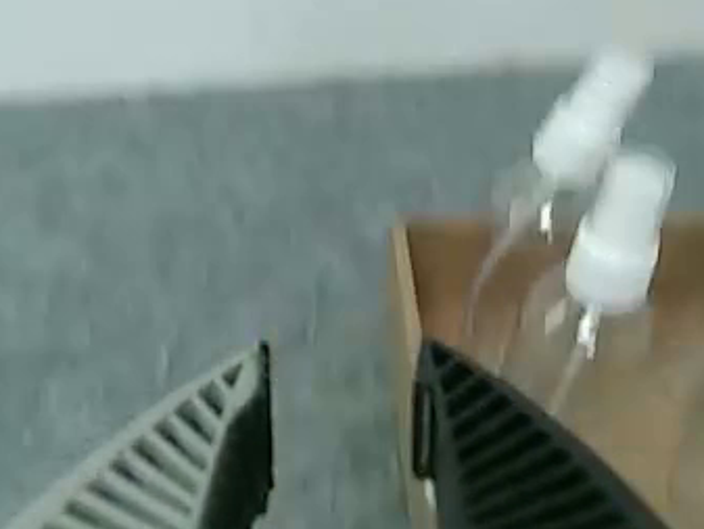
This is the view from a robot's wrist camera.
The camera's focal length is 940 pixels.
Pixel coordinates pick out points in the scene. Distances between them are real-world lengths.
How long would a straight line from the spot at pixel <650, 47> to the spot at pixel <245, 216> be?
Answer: 25.6 cm.
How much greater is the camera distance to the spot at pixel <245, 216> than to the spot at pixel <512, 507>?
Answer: 29.1 cm.
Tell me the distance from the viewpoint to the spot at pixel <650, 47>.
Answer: 50.3 cm.
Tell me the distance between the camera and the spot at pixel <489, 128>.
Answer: 42.8 cm.
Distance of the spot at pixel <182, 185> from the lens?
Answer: 39.6 cm.
